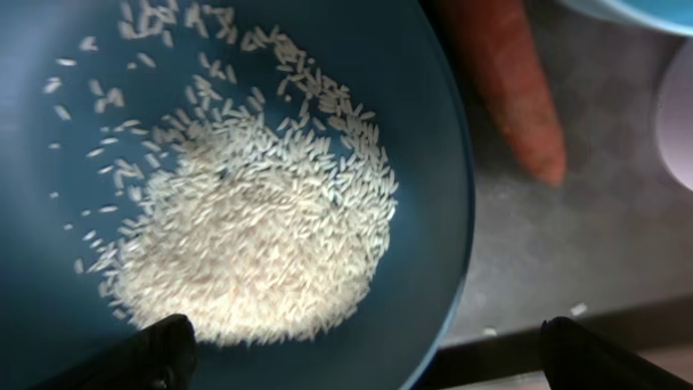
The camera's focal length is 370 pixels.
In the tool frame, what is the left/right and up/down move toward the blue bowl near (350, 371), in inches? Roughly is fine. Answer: You'd go 0in to the left and 2in down.
